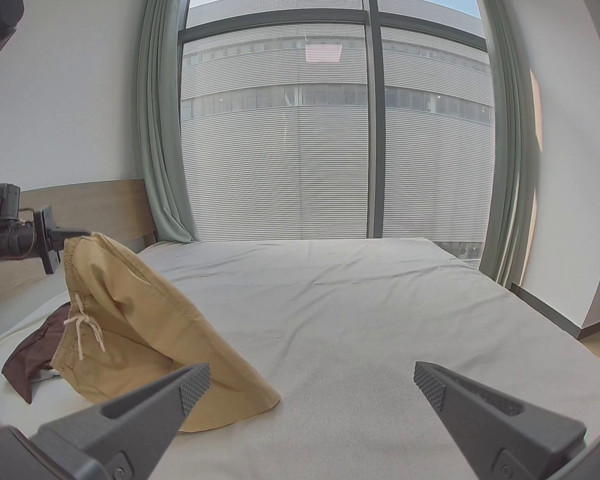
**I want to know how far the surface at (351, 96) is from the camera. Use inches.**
54.3 in

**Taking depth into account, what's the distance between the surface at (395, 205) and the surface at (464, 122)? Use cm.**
85.3 cm

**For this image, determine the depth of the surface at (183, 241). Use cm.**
145.3 cm

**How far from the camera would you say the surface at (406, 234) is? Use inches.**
57.8 in

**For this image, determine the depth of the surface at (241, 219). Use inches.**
62.7 in

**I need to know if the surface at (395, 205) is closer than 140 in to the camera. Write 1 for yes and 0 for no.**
1

